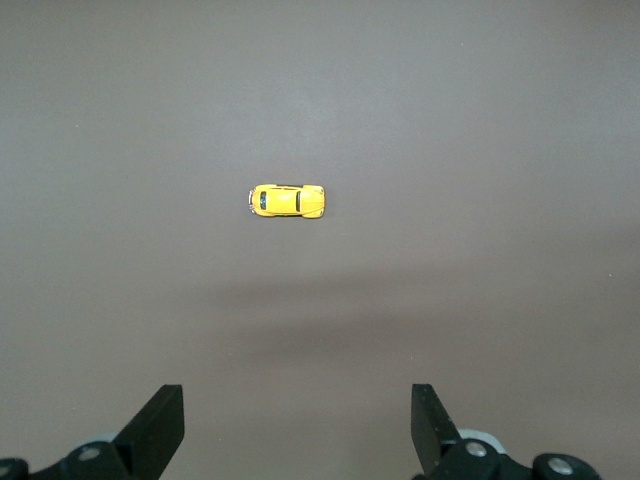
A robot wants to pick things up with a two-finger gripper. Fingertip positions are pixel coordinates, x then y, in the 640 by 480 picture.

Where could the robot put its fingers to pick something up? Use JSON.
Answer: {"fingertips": [[287, 221], [288, 178]]}

